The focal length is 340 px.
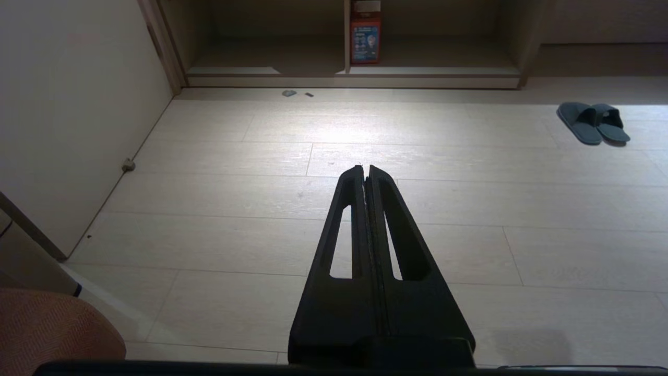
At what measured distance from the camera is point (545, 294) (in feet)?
2.731

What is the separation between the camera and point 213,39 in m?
1.923

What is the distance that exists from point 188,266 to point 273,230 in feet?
0.832

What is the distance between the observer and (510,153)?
1237 mm

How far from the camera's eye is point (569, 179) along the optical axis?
3.707 ft

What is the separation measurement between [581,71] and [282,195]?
5.336ft

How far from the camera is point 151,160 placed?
1.272 metres

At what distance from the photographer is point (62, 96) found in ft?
3.243

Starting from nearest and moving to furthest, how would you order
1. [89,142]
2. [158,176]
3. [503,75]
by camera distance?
[89,142], [158,176], [503,75]

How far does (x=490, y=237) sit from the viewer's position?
0.964 meters

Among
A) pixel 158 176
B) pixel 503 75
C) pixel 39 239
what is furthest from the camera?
pixel 503 75

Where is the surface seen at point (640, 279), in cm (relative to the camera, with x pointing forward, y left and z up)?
(85.6, -77.6, -22.8)

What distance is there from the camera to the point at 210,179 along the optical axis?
46.66 inches

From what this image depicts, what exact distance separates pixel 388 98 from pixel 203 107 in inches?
33.00

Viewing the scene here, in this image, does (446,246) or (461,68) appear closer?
(446,246)

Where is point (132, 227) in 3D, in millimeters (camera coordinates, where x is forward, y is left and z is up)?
(1046, 632, -117)

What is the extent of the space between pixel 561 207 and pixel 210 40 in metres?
1.861

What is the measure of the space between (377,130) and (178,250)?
2.766ft

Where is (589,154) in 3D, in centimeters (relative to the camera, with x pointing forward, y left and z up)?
(121.8, -92.0, 12.8)

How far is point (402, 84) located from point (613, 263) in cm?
107.9

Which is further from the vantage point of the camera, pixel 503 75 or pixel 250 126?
pixel 503 75

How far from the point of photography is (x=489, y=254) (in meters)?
0.923
